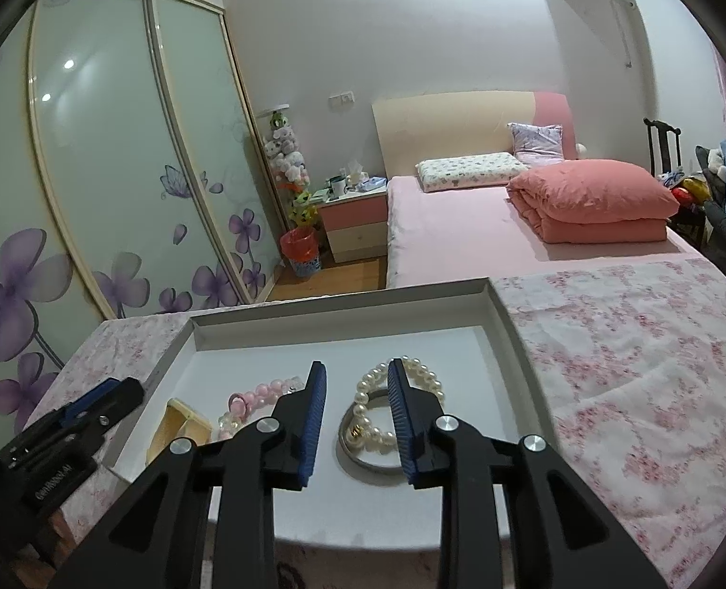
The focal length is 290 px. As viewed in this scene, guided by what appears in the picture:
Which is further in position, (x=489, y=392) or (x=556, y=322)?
(x=556, y=322)

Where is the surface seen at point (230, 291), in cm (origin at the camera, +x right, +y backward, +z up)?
(-76.0, -155.7, 1.6)

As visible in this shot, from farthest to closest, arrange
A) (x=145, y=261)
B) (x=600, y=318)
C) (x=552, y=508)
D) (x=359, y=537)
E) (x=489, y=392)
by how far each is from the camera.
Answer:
(x=145, y=261) > (x=600, y=318) > (x=489, y=392) > (x=359, y=537) > (x=552, y=508)

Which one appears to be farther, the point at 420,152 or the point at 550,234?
the point at 420,152

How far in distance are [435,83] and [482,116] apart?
39.4cm

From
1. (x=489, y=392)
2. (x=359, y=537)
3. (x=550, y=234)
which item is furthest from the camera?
(x=550, y=234)

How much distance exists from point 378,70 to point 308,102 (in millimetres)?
552

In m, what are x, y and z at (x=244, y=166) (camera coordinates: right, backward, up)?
(-0.806, -1.745, 0.876)

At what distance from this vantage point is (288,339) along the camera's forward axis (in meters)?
0.284

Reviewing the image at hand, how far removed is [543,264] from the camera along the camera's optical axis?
2.683 ft

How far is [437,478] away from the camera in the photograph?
2.34 inches

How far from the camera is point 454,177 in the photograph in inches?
58.63

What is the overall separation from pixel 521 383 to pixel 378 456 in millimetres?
105

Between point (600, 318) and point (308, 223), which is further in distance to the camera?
point (308, 223)

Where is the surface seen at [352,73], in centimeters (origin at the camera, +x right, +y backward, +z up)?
(-6.5, -159.8, 152.6)

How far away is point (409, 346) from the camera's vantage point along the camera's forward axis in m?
0.245

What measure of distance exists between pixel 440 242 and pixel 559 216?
0.464 m

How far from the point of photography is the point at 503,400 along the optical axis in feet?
0.584

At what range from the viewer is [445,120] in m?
1.659

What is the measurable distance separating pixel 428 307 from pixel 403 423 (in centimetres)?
19.1

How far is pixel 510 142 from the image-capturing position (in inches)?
64.88

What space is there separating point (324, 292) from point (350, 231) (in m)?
0.444

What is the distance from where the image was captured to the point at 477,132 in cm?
166.4
